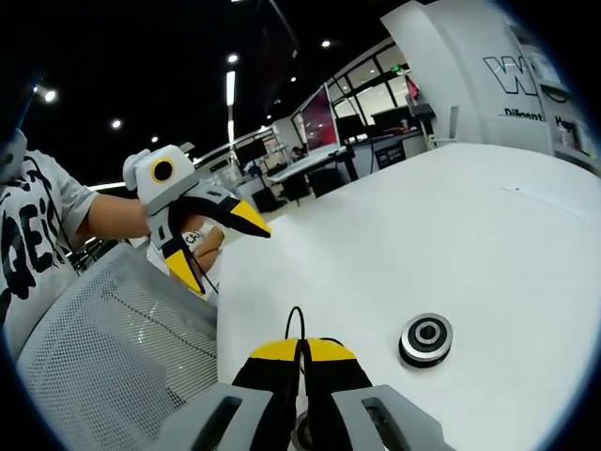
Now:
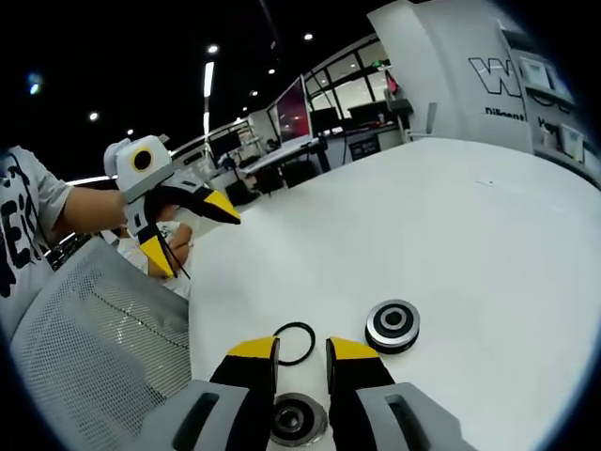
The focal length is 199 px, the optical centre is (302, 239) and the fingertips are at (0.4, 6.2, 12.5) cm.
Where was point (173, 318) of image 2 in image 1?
[198, 322]
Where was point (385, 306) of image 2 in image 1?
[419, 320]
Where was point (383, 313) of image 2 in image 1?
[418, 327]
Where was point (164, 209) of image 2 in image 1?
[190, 219]
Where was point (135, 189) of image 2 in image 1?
[157, 201]
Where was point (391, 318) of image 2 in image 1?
[425, 332]
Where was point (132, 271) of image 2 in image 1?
[157, 276]
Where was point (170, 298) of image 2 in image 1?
[196, 302]
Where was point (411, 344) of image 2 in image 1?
[443, 358]
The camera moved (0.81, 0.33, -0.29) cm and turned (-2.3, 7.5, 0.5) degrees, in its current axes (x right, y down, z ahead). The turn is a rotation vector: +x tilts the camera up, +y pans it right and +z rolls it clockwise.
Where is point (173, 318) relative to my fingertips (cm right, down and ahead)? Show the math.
In image 1: (198, 322)
Lens distortion: too large to triangulate
Depth ≈ 22.0 cm
Right of the camera ≈ -18.1 cm
Down from the camera ≈ 10.9 cm
From the fingertips = (right, down, depth) − fingertips = (-18.1, 10.9, 22.0) − (0.4, 6.2, 12.5) = (-18.5, 4.7, 9.5) cm
Between the fingers? no
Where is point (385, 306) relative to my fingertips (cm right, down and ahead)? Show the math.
In image 1: (419, 320)
Lens distortion: too large to triangulate
Depth ≈ 14.2 cm
Right of the camera ≈ 6.6 cm
Down from the camera ≈ 5.3 cm
From the fingertips = (right, down, depth) − fingertips = (6.6, 5.3, 14.2) − (0.4, 6.2, 12.5) = (6.2, -0.9, 1.7) cm
Between the fingers? no
